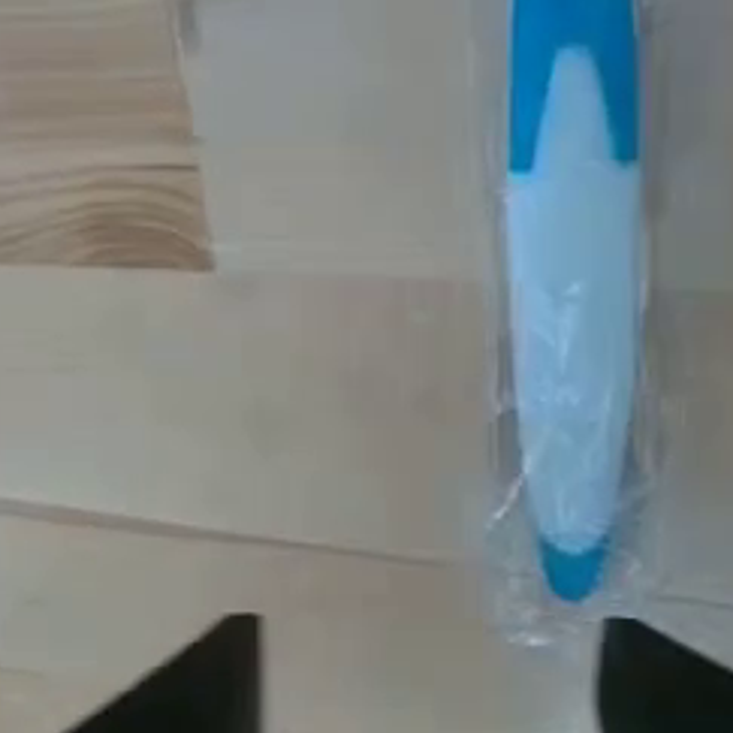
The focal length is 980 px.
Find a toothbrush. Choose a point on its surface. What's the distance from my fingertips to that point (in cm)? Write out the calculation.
Where the fingertips would meet: pixel (432, 652), depth ~ 10.9 cm
Toothbrush: pixel (574, 218), depth ~ 10.0 cm
Ahead = object depth - fingertip depth = 10.0 - 10.9 = -0.9 cm
Right of the fingertips ~ 1.4 cm
Down from the fingertips ~ -4.6 cm
Distance = sqrt(ahead**2 + right**2 + down**2) = sqrt((-0.9)**2 + 1.4**2 + (-4.6)**2) = 4.9 cm
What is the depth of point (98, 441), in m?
0.157
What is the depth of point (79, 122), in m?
0.125
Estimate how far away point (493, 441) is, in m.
0.127
